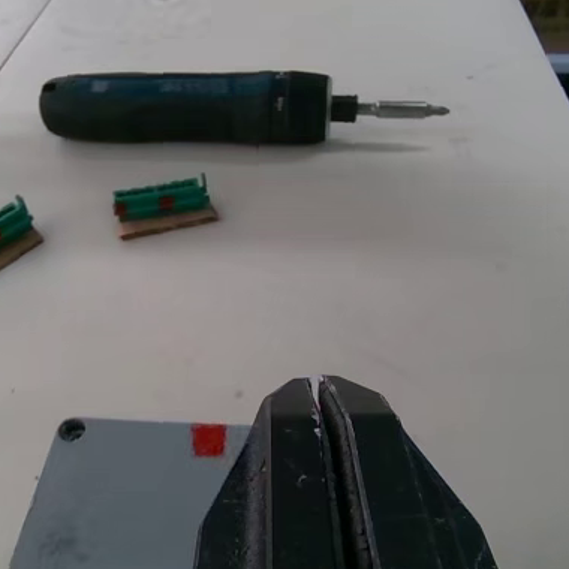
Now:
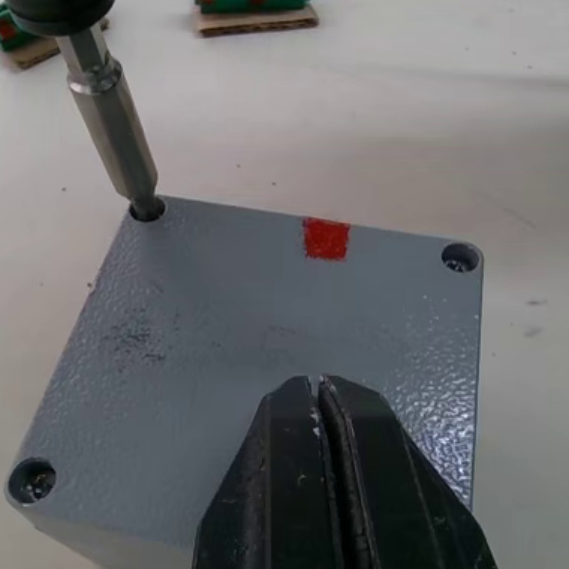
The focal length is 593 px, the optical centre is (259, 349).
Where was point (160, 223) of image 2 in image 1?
[81, 441]
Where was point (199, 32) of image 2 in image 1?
[120, 237]
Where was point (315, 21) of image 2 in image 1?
[216, 218]
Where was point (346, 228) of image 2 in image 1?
[224, 428]
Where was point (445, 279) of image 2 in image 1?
hidden
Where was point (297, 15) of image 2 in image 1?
[200, 215]
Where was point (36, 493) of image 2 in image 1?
out of view
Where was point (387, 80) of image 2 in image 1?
[277, 263]
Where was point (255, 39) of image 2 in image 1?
[167, 239]
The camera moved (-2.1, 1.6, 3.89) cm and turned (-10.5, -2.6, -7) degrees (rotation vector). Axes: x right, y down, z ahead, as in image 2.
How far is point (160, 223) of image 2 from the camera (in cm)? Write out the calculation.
Match in image 1: (81, 441)
Lens distortion: small
Without the rotation = (81, 441) rotated by (10.5, 2.6, 7) degrees = (108, 311)
Shift in y = 311 - 223 = 88 px
Pixels from centre = 311 - 349 = -38 px
Depth = (focal length * move down - pixels from centre * move ahead) / shift = (593 * 1.6 - (-38) * 3.89) / 88 = (948.8 - (-147.82)) / 88 = 1096.62 / 88 = 12.5 cm
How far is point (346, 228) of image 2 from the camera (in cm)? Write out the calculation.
Match in image 1: (224, 428)
Lens distortion: small
Without the rotation = (224, 428) rotated by (10.5, 2.6, 7) degrees = (248, 316)
Shift in x = 248 - 346 = -98 px
Pixels from centre = 248 - 259 = -11 px
Depth = (focal length * move right - pixels from centre * move ahead) / shift = (593 * (-2.1) - (-11) * 3.89) / (-98) = (-1245.3 - (-42.79)) / (-98) = -1202.51 / (-98) = 12.3 cm
